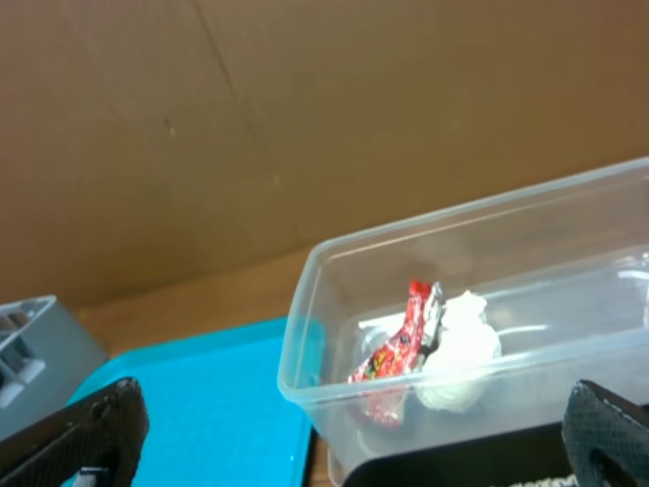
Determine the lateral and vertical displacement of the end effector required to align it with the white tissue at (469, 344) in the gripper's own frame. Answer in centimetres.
Right: 8.7 centimetres, down: 13.8 centimetres.

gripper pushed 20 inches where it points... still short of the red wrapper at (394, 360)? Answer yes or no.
No.

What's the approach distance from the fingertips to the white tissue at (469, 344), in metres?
~0.199 metres.

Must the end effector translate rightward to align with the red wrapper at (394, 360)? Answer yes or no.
Yes.

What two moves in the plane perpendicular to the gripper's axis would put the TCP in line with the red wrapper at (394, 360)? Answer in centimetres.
Right: 3.3 centimetres, down: 17.4 centimetres.

